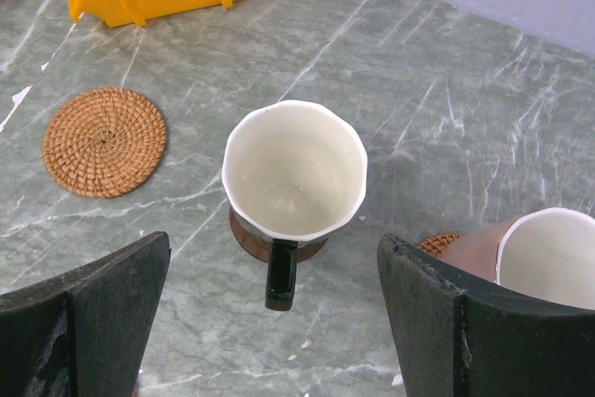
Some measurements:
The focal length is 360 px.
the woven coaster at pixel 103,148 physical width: 107mm
